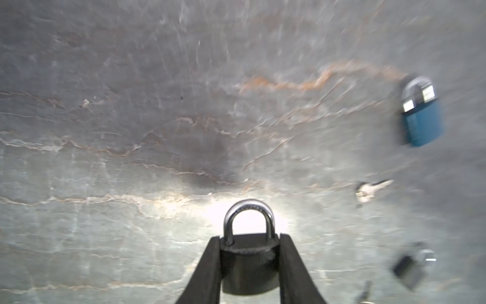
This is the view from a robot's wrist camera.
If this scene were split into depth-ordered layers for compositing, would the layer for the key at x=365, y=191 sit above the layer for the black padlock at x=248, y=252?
no
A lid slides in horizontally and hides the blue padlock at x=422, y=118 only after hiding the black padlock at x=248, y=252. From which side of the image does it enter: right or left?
left
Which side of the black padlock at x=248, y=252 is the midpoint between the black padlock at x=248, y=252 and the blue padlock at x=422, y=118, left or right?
right
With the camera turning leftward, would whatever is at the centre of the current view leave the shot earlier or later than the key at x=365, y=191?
later
